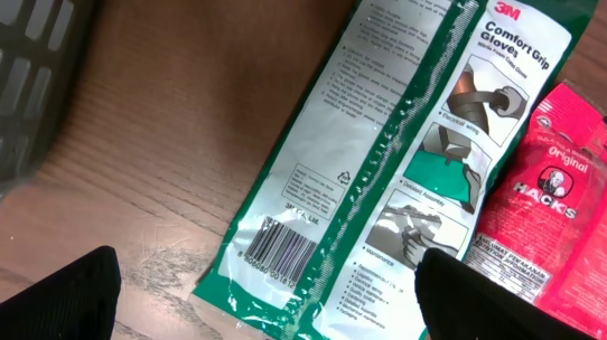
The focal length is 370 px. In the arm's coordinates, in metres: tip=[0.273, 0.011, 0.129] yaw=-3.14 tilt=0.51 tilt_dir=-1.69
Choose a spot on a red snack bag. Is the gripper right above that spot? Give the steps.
Red snack bag: pixel (545, 251)
Where the gripper would land: (249, 203)
Gap right in the image ≈ 0.173 m
Gap up in the image ≈ -0.023 m
Image right, in the arm's axes = (cos(yaw), sin(yaw)) = (cos(-3.14), sin(-3.14)) = (-1.000, -0.002)
Image up, in the arm's axes = (-sin(yaw), cos(yaw)) = (0.002, -1.000)
Move = gap right × image right + gap up × image up = 0.173 × (-1.000, -0.002) + (-0.023) × (0.002, -1.000) = (-0.173, 0.023) m
Goal = tip + move = (0.273, 0.011) + (-0.173, 0.023) = (0.100, 0.034) m
Length of the move = √((-0.173)² + 0.023²) = 0.175 m
Lined up (within 0.02 m)? 0.175 ≥ 0.02, so no
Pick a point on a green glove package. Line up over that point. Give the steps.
Green glove package: pixel (470, 16)
Where the gripper would land: (249, 203)
Gap right in the image ≈ 0.137 m
Gap up in the image ≈ 0.120 m
Image right, in the arm's axes = (cos(yaw), sin(yaw)) = (cos(-3.14), sin(-3.14)) = (-1.000, -0.002)
Image up, in the arm's axes = (-sin(yaw), cos(yaw)) = (0.002, -1.000)
Move = gap right × image right + gap up × image up = 0.137 × (-1.000, -0.002) + 0.120 × (0.002, -1.000) = (-0.137, -0.120) m
Goal = tip + move = (0.273, 0.011) + (-0.137, -0.120) = (0.136, -0.109) m
Length of the move = √((-0.137)² + (-0.120)²) = 0.182 m
Lined up already (within 0.02 m)? 0.182 ≥ 0.02, so no
